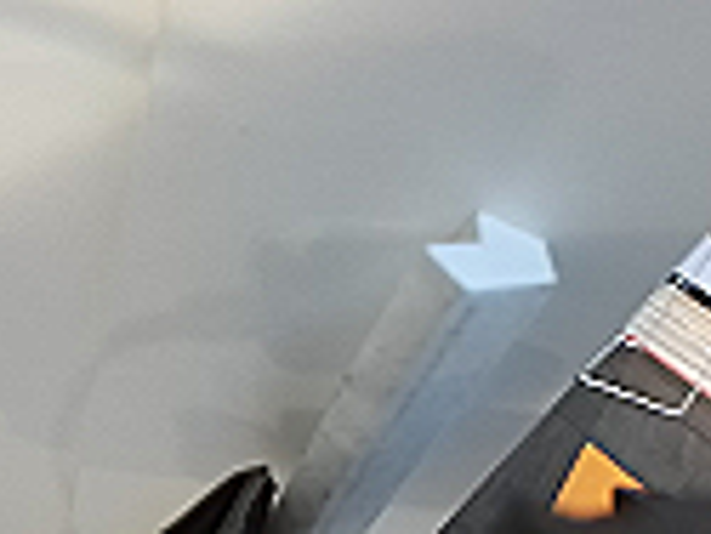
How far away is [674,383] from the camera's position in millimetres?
2520

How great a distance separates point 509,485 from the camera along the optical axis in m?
1.474

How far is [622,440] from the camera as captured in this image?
6.344ft

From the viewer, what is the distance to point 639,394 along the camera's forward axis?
2269mm

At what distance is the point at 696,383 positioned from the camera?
260.6 cm

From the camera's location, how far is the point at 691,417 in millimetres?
2310

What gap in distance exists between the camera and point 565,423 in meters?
1.872
